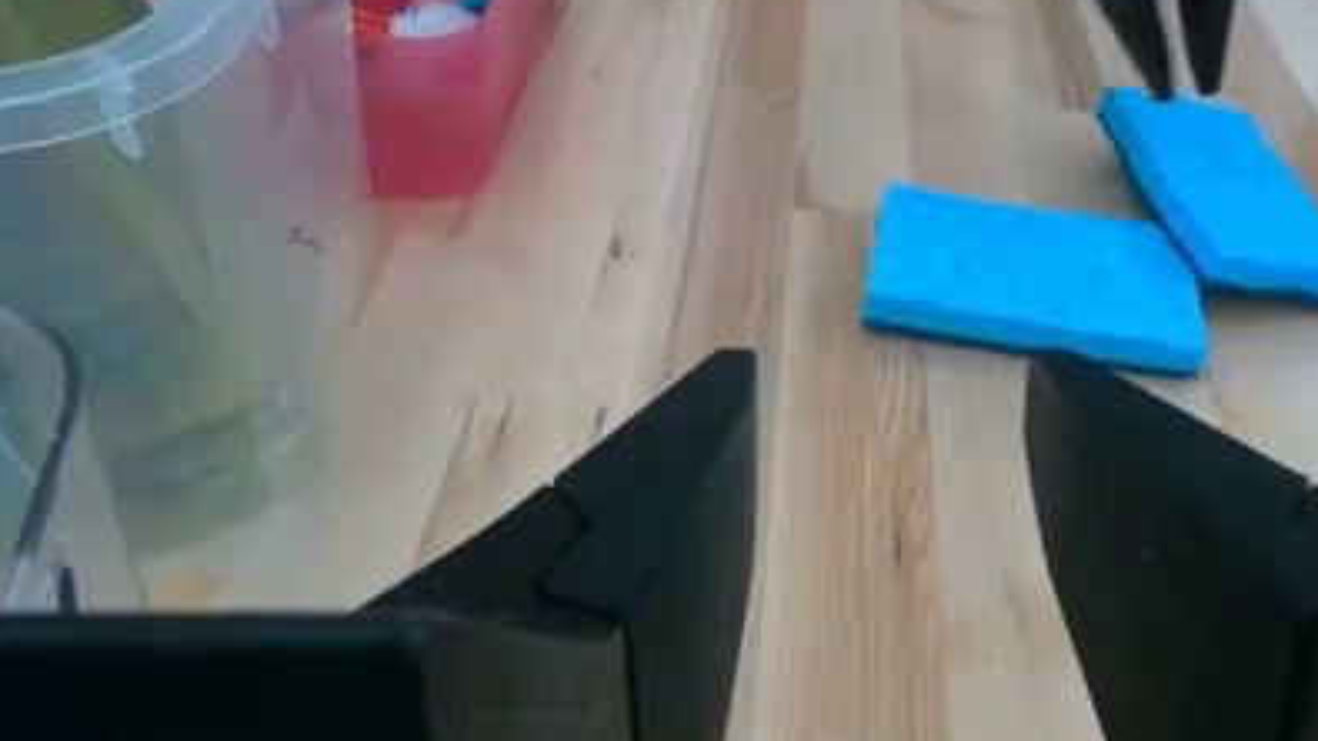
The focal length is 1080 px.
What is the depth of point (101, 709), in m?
0.035
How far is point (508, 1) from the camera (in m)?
0.392
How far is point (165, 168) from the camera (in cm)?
19.7
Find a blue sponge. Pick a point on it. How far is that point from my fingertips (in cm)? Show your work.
Where the fingertips would meet: pixel (901, 406), depth: about 11.0 cm
Blue sponge: pixel (999, 275), depth: about 34.4 cm
Ahead = object depth - fingertip depth = 34.4 - 11.0 = 23.4 cm
Right of the fingertips: about 5.3 cm
Down from the fingertips: about -0.1 cm
Straight-line distance = sqrt(ahead^2 + right^2 + down^2) = sqrt(23.4^2 + 5.3^2 + (-0.1)^2) = 24.0 cm
